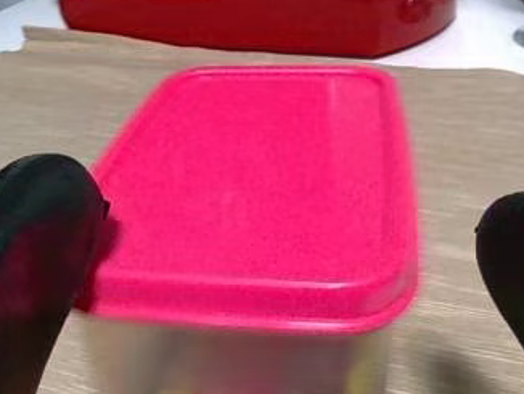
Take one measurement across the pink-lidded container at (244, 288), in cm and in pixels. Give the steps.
Real size ≈ 4.9 cm
Edge pixels: (96, 271), (406, 308)
Size in pixels = √((406 − 96)² + (308 − 271)²) = 312 px
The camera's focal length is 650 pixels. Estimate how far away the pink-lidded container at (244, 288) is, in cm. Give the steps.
Depth = focal length × real size ÷ size in pixels = 650 × 4.9 ÷ 312 = 10.2 cm
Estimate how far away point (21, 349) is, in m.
0.08
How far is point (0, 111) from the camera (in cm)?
33.8
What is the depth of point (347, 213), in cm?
11.6
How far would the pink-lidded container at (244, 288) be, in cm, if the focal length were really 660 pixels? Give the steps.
Depth = focal length × real size ÷ size in pixels = 660 × 4.9 ÷ 312 = 10.4 cm
